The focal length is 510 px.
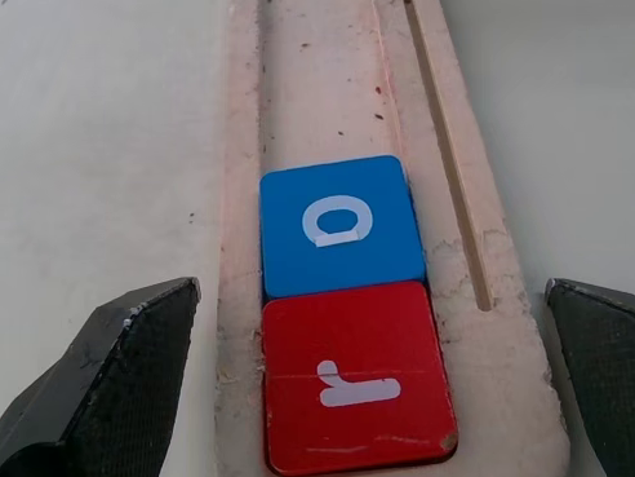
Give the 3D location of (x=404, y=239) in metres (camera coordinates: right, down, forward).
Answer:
(0.017, 0.000, 0.100)

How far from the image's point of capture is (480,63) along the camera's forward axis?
5.42 inches

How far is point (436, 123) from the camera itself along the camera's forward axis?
0.403 ft

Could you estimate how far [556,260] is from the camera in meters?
0.107

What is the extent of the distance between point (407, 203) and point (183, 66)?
84mm

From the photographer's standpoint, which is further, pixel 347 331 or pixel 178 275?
pixel 178 275

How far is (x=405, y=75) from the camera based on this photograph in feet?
0.435

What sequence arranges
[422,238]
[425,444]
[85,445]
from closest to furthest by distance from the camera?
[85,445] < [425,444] < [422,238]

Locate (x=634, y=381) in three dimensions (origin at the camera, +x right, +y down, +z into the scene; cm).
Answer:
(4.7, 2.1, 7.2)

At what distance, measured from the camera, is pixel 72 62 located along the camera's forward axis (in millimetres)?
155

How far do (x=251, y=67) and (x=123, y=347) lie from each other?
95 millimetres

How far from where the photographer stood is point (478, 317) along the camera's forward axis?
9.6 centimetres

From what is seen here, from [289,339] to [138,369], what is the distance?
0.028 metres

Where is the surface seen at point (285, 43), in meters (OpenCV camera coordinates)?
(-0.009, -0.056, 0.148)

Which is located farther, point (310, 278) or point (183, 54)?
point (183, 54)

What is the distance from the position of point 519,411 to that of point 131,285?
84mm

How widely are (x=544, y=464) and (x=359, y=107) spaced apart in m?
0.091

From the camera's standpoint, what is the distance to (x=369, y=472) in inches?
3.23

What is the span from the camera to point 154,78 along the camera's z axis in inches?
5.83

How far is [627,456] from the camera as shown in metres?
0.073

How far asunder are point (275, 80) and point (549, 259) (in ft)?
0.276

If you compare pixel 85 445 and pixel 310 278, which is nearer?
pixel 85 445

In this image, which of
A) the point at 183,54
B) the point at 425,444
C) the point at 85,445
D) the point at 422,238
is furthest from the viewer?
the point at 183,54
